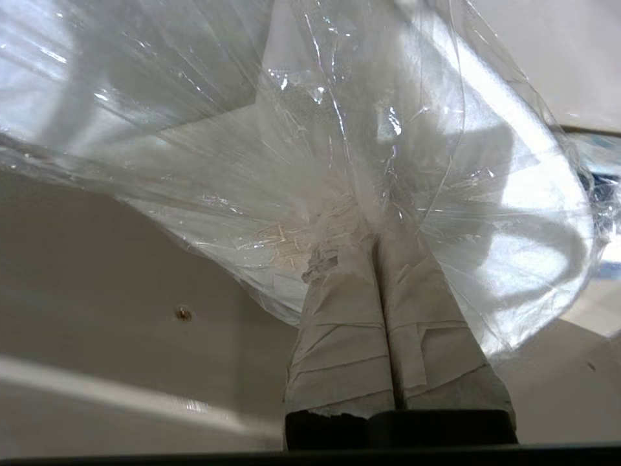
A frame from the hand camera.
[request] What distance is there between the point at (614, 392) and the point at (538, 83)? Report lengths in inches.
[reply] Approximately 10 inches.
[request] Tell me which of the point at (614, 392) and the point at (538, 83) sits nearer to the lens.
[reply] The point at (538, 83).
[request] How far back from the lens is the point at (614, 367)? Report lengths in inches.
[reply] Approximately 13 inches.
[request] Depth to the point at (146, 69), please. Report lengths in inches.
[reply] Approximately 8 inches.
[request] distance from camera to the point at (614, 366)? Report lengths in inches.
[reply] Approximately 13 inches.
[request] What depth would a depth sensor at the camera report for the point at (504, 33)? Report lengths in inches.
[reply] Approximately 8 inches.
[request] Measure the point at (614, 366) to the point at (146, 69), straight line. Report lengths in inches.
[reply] Approximately 16 inches.
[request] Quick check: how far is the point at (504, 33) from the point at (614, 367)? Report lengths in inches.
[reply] Approximately 12 inches.
